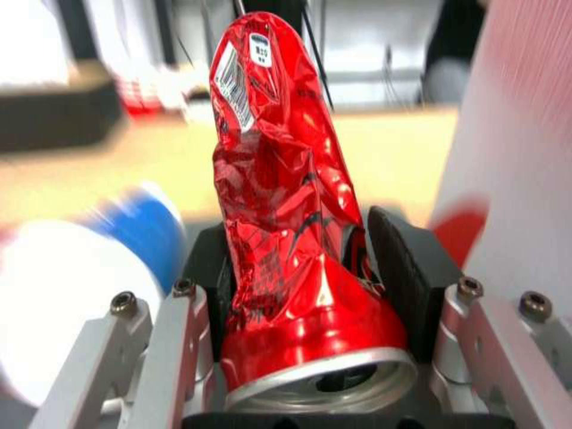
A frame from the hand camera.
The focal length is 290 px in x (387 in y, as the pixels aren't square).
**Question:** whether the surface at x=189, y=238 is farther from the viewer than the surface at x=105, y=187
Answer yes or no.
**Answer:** No.

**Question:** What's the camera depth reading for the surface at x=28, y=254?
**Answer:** About 11.6 cm.

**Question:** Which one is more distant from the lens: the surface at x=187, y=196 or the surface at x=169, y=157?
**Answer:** The surface at x=169, y=157.

